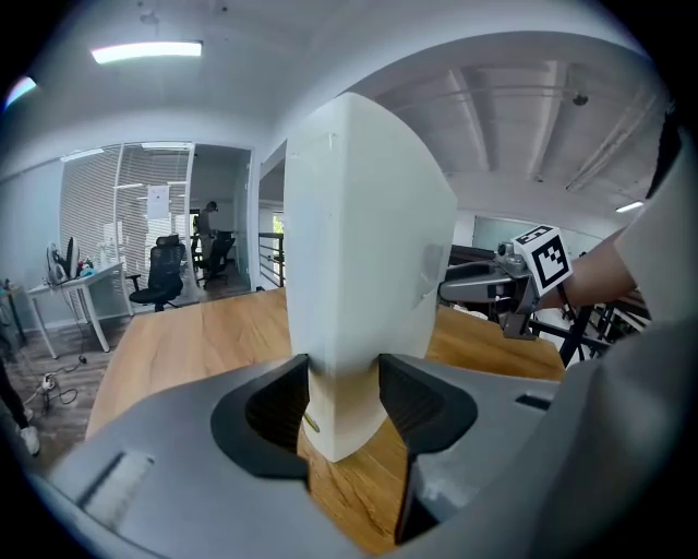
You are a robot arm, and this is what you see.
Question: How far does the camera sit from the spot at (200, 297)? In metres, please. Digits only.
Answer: 2.23

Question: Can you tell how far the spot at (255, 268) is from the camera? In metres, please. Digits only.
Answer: 2.56

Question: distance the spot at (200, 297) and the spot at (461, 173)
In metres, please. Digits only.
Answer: 7.85

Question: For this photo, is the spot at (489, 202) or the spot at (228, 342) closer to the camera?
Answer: spot at (228, 342)

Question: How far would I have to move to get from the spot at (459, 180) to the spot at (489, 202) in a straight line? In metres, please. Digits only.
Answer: 1.29

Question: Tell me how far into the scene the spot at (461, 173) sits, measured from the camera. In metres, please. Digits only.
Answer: 4.40

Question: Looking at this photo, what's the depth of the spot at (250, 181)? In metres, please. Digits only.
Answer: 2.11

